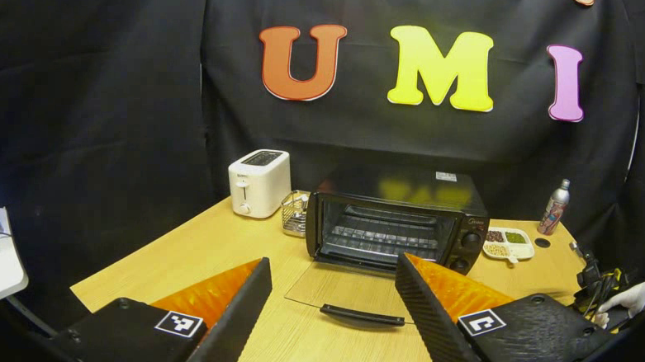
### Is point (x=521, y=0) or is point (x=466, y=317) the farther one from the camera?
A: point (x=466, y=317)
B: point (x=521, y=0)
B

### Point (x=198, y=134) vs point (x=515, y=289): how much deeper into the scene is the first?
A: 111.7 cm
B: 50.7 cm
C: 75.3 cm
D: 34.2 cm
B

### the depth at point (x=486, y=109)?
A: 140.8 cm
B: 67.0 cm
B

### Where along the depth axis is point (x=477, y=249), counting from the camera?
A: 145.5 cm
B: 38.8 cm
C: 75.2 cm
B

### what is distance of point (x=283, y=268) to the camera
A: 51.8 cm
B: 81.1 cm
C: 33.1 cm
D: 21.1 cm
A

